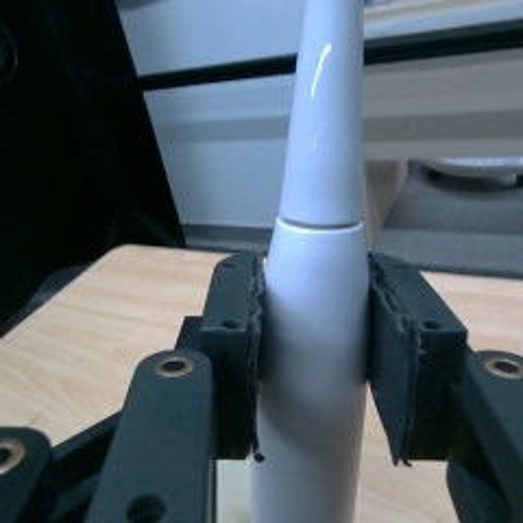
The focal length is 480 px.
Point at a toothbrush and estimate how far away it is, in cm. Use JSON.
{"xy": [312, 354], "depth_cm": 9.1}
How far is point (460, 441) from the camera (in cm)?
7.1
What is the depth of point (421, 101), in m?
1.301
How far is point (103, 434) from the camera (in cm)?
6.8
